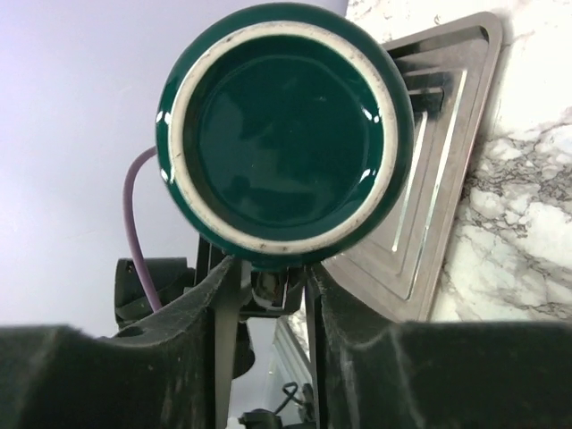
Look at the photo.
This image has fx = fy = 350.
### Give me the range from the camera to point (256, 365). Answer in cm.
83.0 centimetres

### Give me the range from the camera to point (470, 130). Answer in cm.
32.9 centimetres

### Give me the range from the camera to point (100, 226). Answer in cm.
63.2 centimetres

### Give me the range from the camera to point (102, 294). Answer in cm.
66.5 centimetres

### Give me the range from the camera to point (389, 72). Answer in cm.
10.2 centimetres

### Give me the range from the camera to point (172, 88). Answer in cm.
10.5 centimetres

